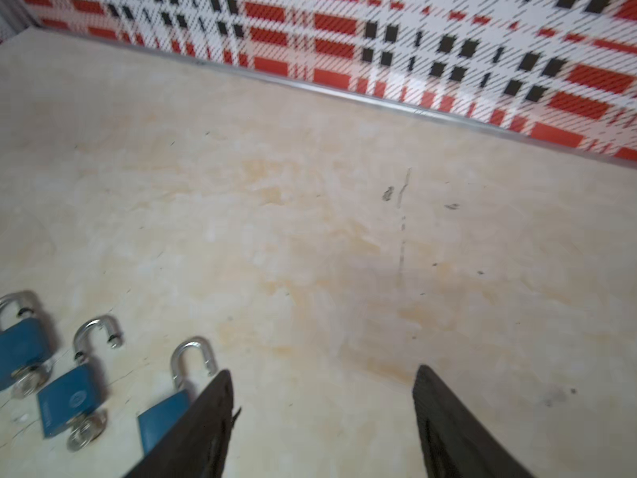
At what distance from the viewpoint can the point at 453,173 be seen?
0.342m

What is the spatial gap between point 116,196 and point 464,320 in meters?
0.407

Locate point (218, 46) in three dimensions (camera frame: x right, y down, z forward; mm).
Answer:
(-181, -328, 482)

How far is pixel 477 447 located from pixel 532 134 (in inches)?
19.21

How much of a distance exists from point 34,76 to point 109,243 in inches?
14.52

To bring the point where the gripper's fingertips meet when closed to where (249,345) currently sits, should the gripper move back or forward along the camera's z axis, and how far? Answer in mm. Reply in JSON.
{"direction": "forward", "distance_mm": 151}

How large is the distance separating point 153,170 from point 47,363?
0.699ft

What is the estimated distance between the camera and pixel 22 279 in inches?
10.80

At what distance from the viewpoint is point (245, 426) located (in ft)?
0.712

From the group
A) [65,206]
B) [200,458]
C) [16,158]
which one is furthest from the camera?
[16,158]

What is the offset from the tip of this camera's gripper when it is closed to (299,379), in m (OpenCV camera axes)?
(-0.016, 0.065, 0.138)

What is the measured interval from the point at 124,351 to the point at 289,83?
0.413 m

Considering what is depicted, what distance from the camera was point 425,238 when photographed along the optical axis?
0.298m

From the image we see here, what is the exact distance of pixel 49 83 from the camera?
426 millimetres

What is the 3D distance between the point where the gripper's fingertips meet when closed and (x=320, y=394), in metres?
0.151

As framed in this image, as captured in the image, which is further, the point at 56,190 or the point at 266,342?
the point at 56,190

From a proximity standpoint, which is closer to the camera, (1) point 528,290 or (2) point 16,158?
(1) point 528,290

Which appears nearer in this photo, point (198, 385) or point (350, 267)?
point (198, 385)

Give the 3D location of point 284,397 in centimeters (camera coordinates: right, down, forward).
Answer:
(-2.8, 12.4, 22.6)

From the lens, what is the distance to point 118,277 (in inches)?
10.87

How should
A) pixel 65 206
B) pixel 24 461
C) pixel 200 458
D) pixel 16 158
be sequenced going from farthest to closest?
pixel 16 158
pixel 65 206
pixel 24 461
pixel 200 458

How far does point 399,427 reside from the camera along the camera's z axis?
0.713 feet

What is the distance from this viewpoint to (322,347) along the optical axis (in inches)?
9.65

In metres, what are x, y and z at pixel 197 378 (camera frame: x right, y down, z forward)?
(-0.103, 0.112, 0.233)

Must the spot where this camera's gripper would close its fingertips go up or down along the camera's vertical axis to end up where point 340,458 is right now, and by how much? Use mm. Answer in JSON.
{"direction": "down", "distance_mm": 109}

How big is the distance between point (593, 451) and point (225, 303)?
32.6 cm

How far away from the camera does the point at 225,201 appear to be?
321 mm
